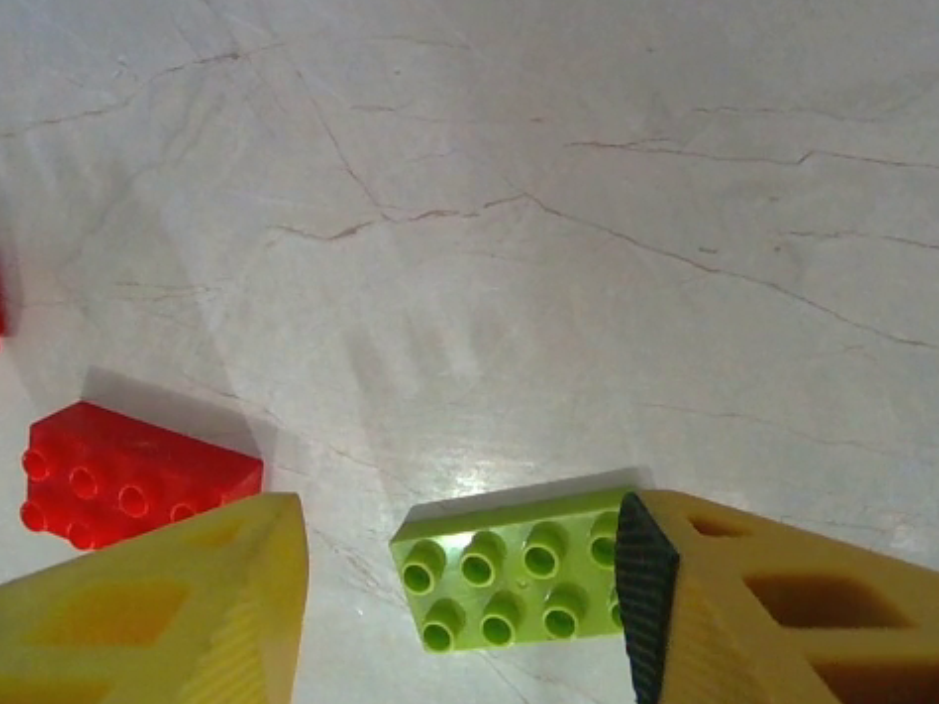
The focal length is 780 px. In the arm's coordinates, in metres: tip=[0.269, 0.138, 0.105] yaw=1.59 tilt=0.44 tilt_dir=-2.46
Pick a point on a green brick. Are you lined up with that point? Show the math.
Green brick: at (510, 580)
Where the gripper would land: (573, 343)
Gap right in the image ≈ -0.014 m
Gap up in the image ≈ -0.058 m
Image right, in the arm's axes = (cos(yaw), sin(yaw)) = (cos(1.59), sin(1.59)) = (-0.019, 1.000)
Image up, in the arm's axes = (-sin(yaw), cos(yaw)) = (-1.000, -0.019)
Move = gap right · image right + gap up · image up = -0.014 · (-0.019, 1.000) + (-0.058) · (-1.000, -0.019) = (0.058, -0.013) m
New position = tip + move = (0.269, 0.138) + (0.058, -0.013) = (0.327, 0.125) m
Length of the move = √(0.058² + (-0.013)²) = 0.059 m
Lined up (within 0.02 m)? 0.059 ≥ 0.02, so no
